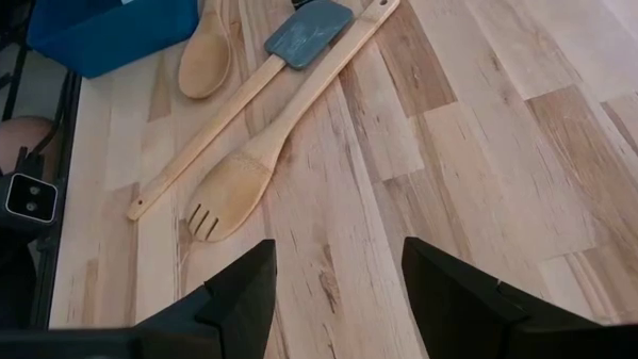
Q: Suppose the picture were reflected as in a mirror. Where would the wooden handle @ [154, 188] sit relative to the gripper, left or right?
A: Right
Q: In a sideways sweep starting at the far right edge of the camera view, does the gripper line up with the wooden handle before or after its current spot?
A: After
